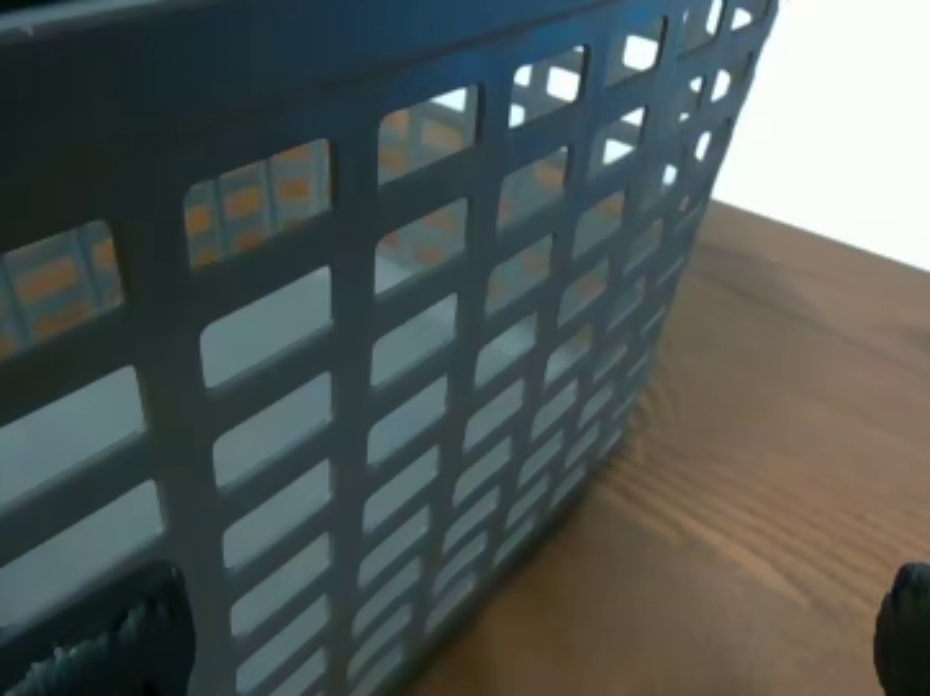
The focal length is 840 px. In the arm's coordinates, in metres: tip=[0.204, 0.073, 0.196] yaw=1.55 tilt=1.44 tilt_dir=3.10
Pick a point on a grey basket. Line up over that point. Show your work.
Grey basket: pixel (342, 340)
Going straight down, the gripper lands: below the picture
Error right in the picture ≈ -0.031 m
Error up in the picture ≈ 0.060 m
Picture right, in the arm's axes = (cos(yaw), sin(yaw)) = (cos(1.55), sin(1.55)) = (0.021, 1.000)
Picture up, in the arm's axes = (-sin(yaw), cos(yaw)) = (-1.000, 0.021)
Move = error right × picture right + error up × picture up = -0.031 × (0.021, 1.000) + 0.060 × (-1.000, 0.021) = (-0.061, -0.030) m
Goal = tip + move = (0.204, 0.073) + (-0.061, -0.030) = (0.143, 0.043) m
Distance to move = √((-0.061)² + (-0.030)²) = 0.068 m
Lined up before the move (within 0.02 m)? 0.068 ≥ 0.02, so no
